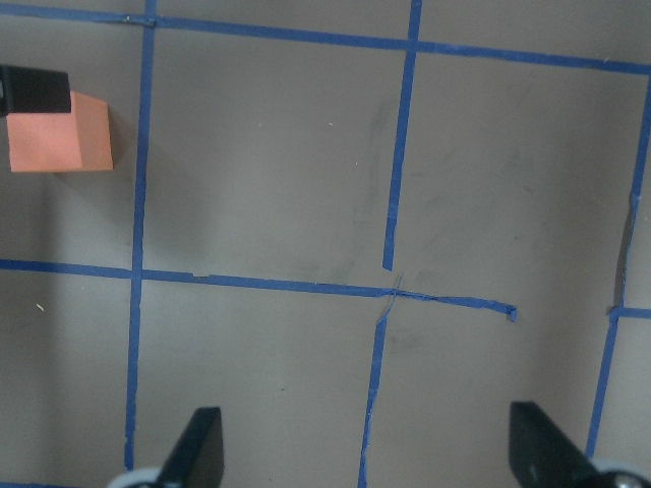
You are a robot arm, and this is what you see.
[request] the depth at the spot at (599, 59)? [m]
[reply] Close to 0.444 m.
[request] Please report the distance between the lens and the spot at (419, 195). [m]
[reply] It's roughly 0.457 m from the lens.
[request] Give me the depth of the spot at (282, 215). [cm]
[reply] Looks like 45.6 cm.
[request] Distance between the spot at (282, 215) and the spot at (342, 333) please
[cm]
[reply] Just about 13.3 cm.
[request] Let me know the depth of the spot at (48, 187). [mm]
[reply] I'd say 448 mm.
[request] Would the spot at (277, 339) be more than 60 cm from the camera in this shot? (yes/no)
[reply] no
